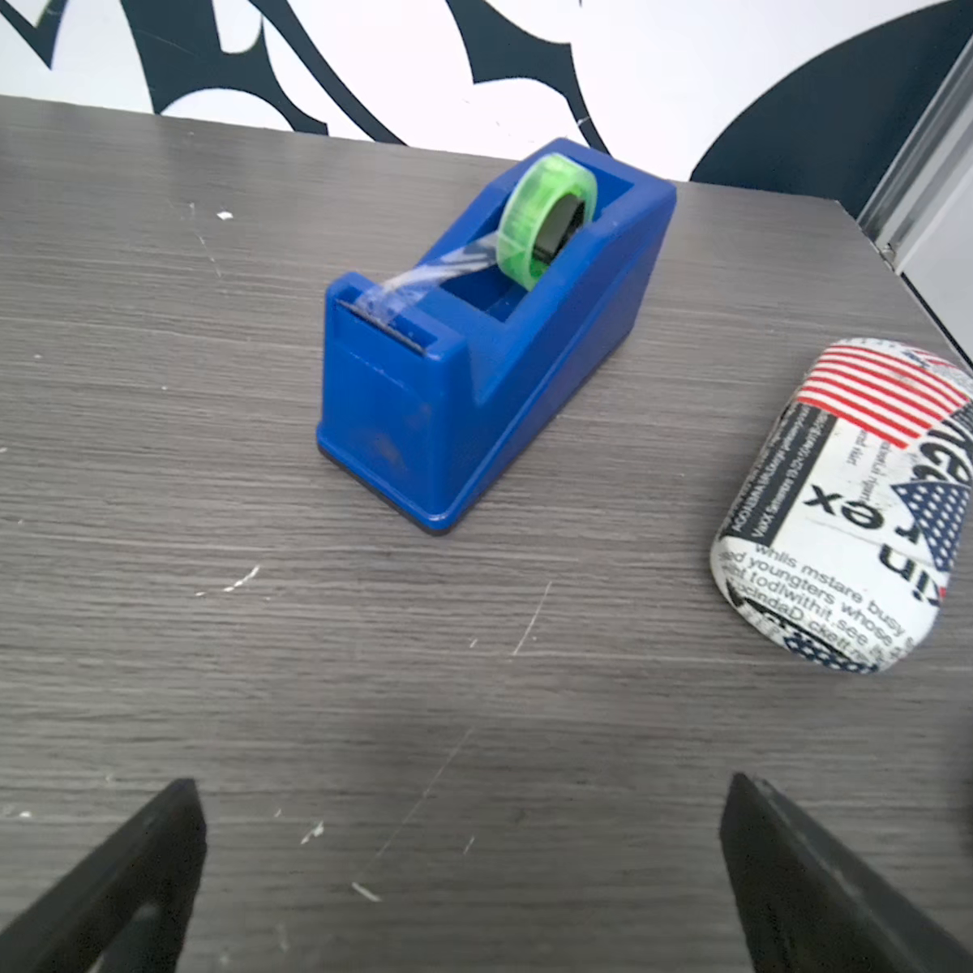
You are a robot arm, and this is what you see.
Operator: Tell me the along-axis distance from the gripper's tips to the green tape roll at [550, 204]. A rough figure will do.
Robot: Roughly 0.15m ahead of the tips.
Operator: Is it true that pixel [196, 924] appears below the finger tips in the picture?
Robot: Yes.
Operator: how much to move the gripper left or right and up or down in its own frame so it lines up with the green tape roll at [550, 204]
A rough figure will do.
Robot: Move the gripper 0.02m to the right and 0.09m up.
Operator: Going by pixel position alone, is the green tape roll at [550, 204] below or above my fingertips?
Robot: In the image, the green tape roll at [550, 204] is above the fingertips.
